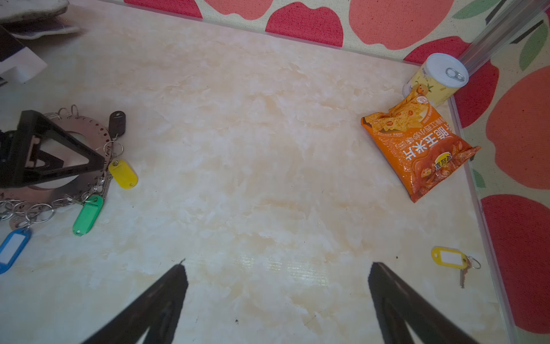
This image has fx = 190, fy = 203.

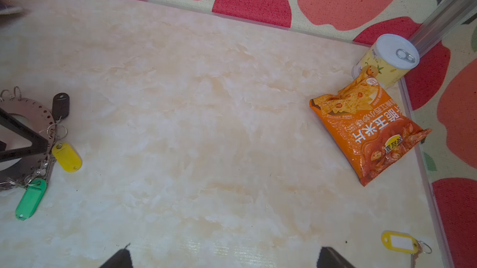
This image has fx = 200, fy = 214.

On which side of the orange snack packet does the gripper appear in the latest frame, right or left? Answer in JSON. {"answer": "left"}
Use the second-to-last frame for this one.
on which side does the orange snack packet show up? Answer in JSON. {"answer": "right"}
